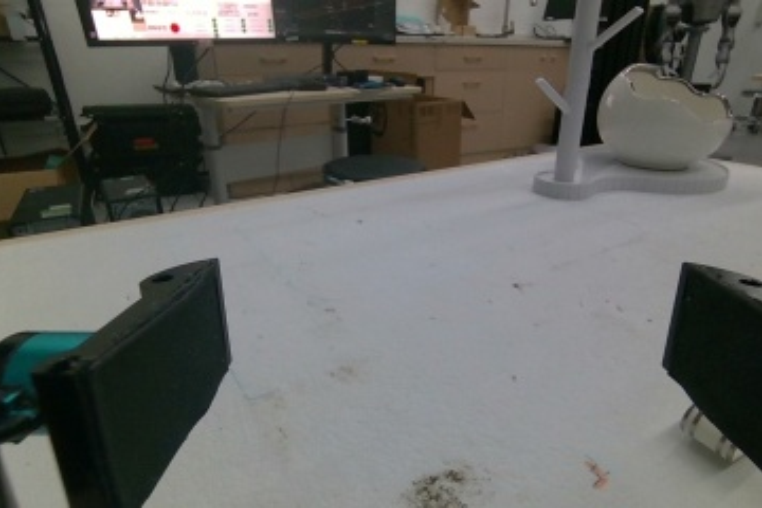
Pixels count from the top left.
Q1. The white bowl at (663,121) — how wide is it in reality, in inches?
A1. 5.0 inches

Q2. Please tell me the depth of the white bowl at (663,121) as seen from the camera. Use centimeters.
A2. 46.8 centimeters

